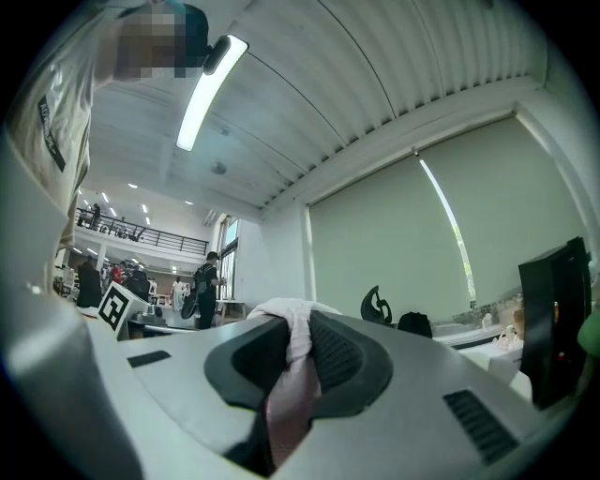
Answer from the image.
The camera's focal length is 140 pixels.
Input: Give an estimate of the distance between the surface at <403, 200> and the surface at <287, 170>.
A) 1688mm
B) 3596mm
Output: A
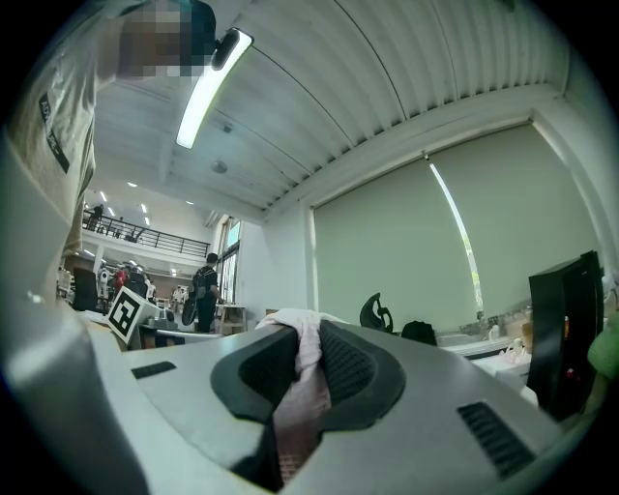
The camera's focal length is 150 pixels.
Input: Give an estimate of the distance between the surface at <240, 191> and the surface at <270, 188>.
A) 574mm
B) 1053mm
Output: A
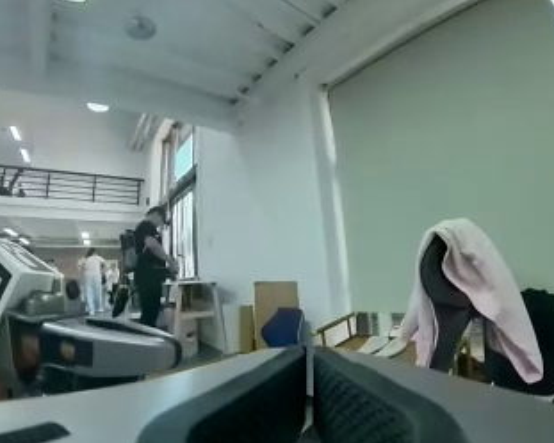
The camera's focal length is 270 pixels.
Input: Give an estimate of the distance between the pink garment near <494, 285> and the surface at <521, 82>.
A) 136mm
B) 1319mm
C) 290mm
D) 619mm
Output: B
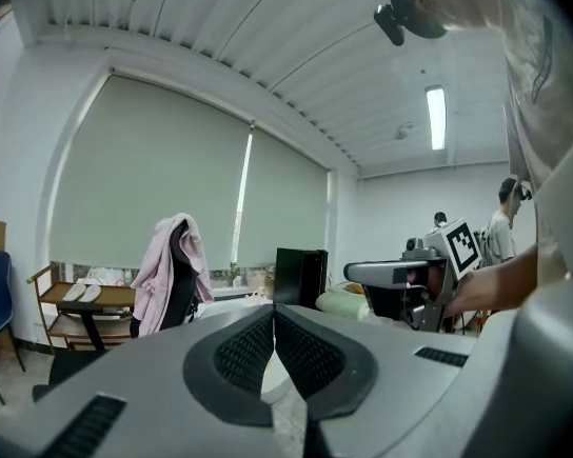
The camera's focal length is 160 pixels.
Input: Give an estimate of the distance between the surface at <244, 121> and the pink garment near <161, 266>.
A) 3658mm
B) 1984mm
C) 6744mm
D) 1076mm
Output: B
